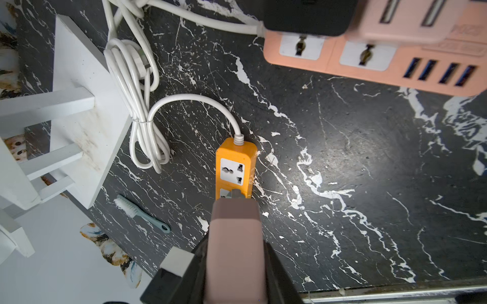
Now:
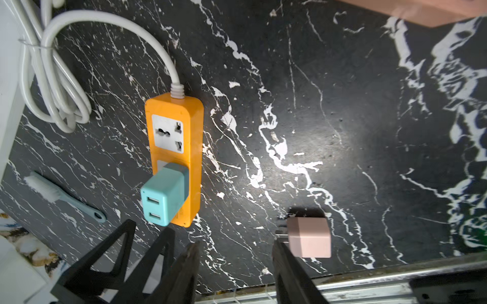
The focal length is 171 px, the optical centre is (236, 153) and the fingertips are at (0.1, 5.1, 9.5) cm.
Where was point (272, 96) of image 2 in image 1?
[307, 141]
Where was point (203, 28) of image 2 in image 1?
[251, 98]
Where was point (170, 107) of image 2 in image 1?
[235, 154]
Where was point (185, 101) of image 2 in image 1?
[245, 147]
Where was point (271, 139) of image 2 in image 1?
[307, 172]
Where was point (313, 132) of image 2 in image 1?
[343, 167]
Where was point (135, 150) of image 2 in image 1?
[196, 179]
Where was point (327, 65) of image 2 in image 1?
[351, 119]
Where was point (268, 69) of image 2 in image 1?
[303, 122]
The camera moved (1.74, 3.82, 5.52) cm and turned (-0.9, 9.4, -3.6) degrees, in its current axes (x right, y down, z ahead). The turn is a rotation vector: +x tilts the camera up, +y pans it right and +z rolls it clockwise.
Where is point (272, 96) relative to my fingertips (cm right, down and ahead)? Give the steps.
Match in image 1: (307, 141)
Lens distortion: small
With the camera's turn undone = (307, 141) rotated by (0.9, -9.4, 3.6) degrees = (277, 142)
Shift in y = 142 − 96 = 46 px
Pixels from centre = 142 − 153 = -11 px
Depth = (focal length × move down − pixels from centre × move ahead) ÷ shift = (171 × 3.82 − (-11) × 5.52) ÷ 46 = (653.22 − (-60.72)) ÷ 46 = 713.94 ÷ 46 = 15.5 cm
Right of the camera ≈ 3.3 cm
Down from the camera ≈ -4.8 cm
Offset = (right, down, depth) − fingertips = (3.3, -4.8, 15.5) − (0.1, 5.1, 9.5) = (3.2, -9.9, 6.0) cm
Would closing now pinch that exact spot? no
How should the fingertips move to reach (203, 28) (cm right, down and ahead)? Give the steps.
Match in image 1: (251, 98)
Lens distortion: small
With the camera's turn undone = (251, 98) rotated by (0.9, -9.4, 3.6) degrees = (226, 95)
Shift in y = 95 − 28 = 67 px
Pixels from centre = 95 − 153 = -58 px
Depth = (focal length × move down − pixels from centre × move ahead) ÷ shift = (171 × 3.82 − (-58) × 5.52) ÷ 67 = (653.22 − (-320.16)) ÷ 67 = 973.38 ÷ 67 = 14.5 cm
Right of the camera ≈ -2.8 cm
Down from the camera ≈ -10.0 cm
Offset = (right, down, depth) − fingertips = (-2.8, -10.0, 14.5) − (0.1, 5.1, 9.5) = (-2.9, -15.1, 5.0) cm
Would closing now pinch that exact spot? no
